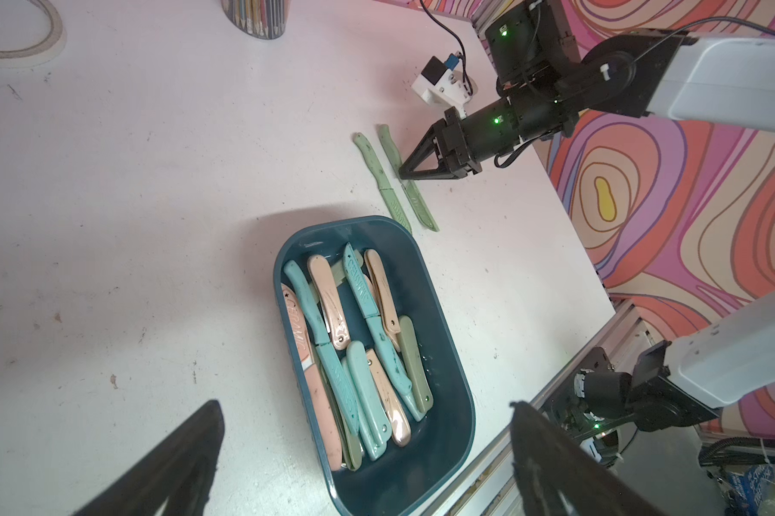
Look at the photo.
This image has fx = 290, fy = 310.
Prompt: The teal fruit knife @ (340,382), left or right of the fingertips, and how much? No need to be exact. Reply in plain English.
Response: Something like 2 centimeters to the left.

Prompt: Robot, how far forward along the gripper's axis is the teal fruit knife @ (340,382) from your fingertips? No need to be exact. Reply in plain English.
Response: Around 14 centimeters forward.

Prompt: Moving forward 40 centimeters along where it's aimed, does the hand stay short of the green knife @ (392,201)? Reply YES or NO.
Response: NO

